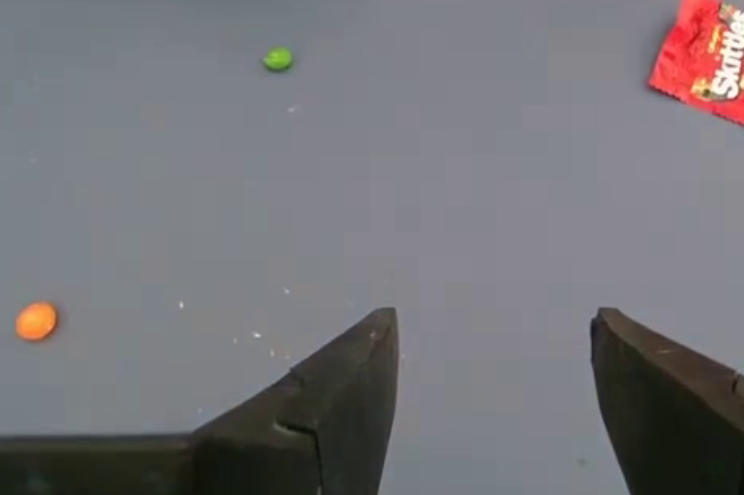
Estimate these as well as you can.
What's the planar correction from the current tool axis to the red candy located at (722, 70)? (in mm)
The gripper should go 145 mm right and 44 mm up.
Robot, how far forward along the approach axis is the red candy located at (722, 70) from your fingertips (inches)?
8.3 in.
